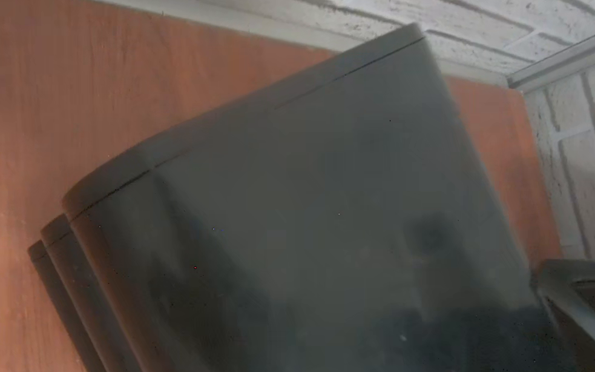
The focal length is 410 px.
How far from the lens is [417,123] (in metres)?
0.212

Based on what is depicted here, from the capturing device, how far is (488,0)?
56.7cm

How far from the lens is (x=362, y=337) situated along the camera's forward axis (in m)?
0.160

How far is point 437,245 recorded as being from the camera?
200 millimetres

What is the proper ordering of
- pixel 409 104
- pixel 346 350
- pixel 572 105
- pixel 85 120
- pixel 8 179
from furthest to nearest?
pixel 572 105 > pixel 85 120 > pixel 8 179 > pixel 409 104 > pixel 346 350

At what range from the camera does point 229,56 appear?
0.390 meters

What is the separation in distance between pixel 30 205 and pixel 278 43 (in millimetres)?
292

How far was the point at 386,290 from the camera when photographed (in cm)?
17.3

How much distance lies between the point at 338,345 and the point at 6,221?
22.0cm

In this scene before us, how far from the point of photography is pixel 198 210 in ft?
0.423

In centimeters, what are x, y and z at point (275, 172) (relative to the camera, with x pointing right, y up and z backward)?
(-1.0, 0.4, -15.3)

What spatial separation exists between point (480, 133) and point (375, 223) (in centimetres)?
51.2

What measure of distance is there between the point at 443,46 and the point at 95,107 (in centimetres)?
50.6

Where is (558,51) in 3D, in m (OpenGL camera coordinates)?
(0.366, 0.183, -0.757)

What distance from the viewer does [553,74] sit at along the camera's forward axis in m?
0.761

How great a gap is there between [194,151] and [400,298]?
0.100 m

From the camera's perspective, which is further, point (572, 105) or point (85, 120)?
point (572, 105)

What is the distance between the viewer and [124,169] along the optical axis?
4.82 inches

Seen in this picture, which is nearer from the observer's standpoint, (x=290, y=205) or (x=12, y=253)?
(x=290, y=205)

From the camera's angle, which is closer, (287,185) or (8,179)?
(287,185)

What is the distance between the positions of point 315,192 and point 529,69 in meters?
0.725

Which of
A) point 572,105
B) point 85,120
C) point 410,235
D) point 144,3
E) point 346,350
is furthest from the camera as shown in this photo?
point 572,105

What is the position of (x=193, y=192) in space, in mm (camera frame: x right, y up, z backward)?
(-34, -2, -129)
